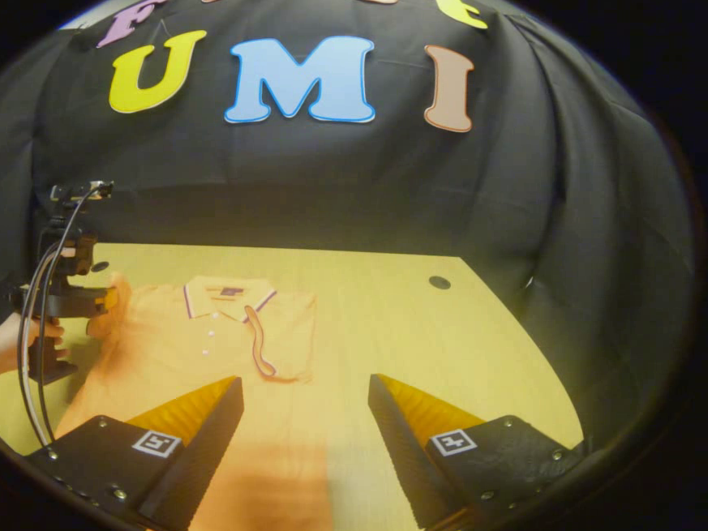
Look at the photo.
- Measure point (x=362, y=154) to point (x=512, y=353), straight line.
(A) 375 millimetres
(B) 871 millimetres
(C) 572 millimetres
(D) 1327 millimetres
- (C)
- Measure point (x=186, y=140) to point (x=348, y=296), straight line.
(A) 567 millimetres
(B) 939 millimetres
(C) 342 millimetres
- (A)
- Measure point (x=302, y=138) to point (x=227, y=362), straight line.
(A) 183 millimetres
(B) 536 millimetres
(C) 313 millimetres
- (B)
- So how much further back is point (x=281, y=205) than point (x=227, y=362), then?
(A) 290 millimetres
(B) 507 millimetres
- (A)
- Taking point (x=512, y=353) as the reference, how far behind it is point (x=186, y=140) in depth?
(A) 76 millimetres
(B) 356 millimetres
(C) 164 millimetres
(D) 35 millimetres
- (A)
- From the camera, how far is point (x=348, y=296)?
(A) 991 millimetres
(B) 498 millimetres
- (B)
